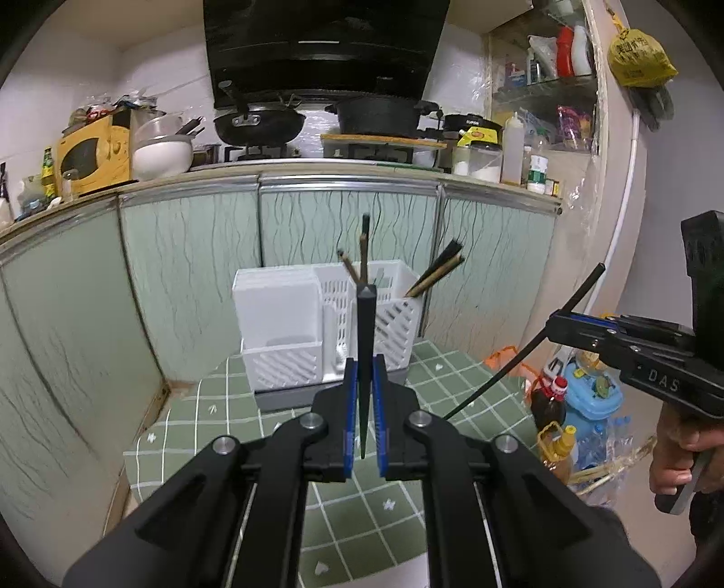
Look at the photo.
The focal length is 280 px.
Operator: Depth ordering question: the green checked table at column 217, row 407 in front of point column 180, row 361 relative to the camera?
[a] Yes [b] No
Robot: a
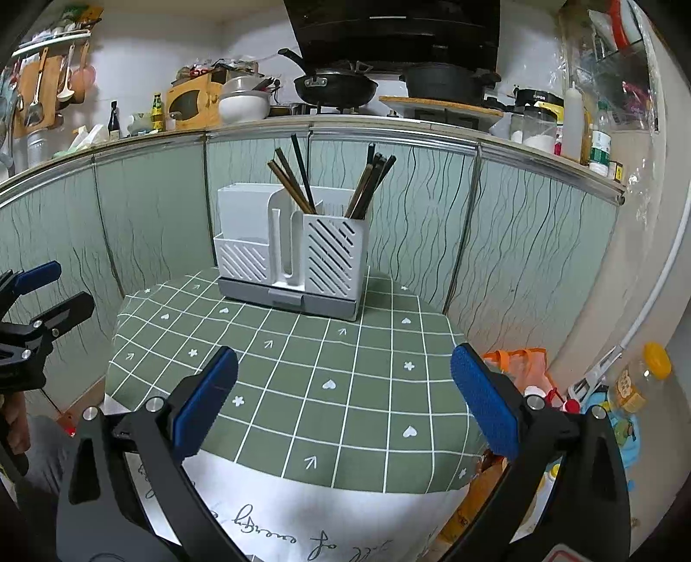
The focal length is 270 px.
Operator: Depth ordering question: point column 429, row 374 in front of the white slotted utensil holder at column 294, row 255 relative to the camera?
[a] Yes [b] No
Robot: a
